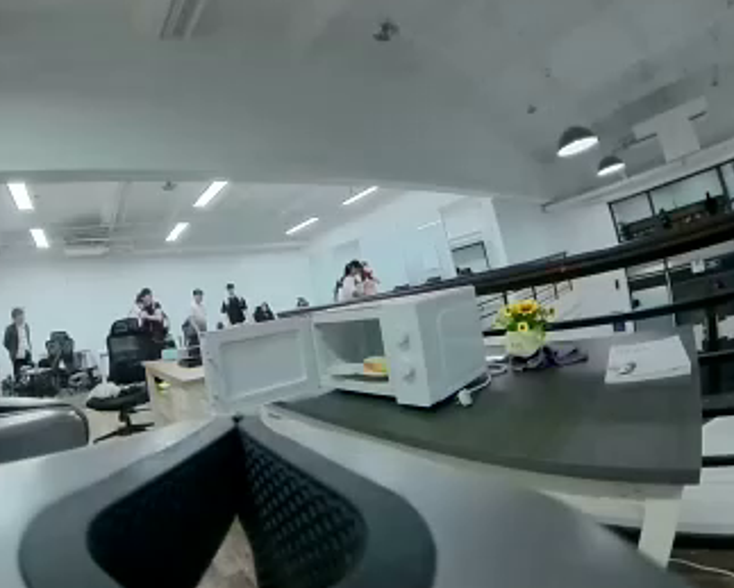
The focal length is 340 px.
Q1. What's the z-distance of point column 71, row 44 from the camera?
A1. about 147.3 centimetres

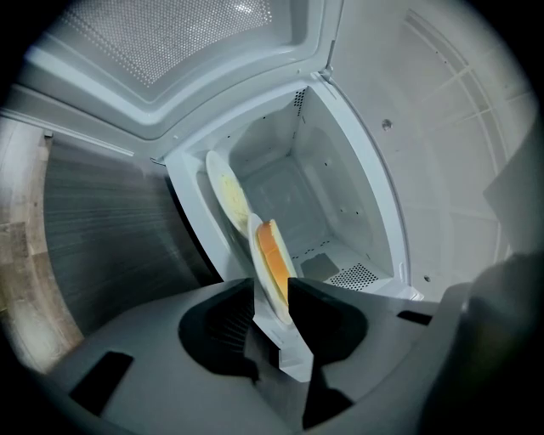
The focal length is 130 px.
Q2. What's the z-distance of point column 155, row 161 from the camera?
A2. about 11.6 centimetres

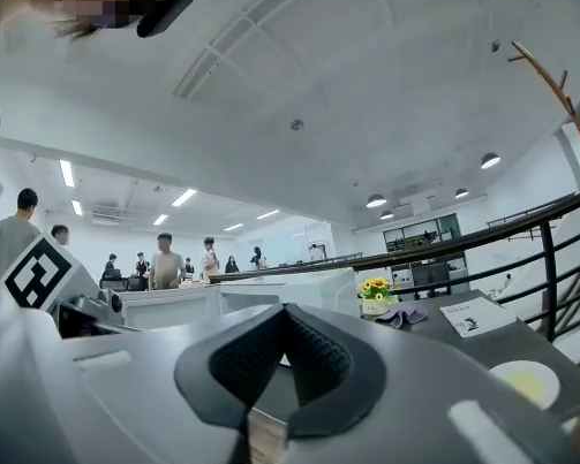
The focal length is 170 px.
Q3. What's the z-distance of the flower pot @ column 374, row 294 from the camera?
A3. about 72.7 centimetres

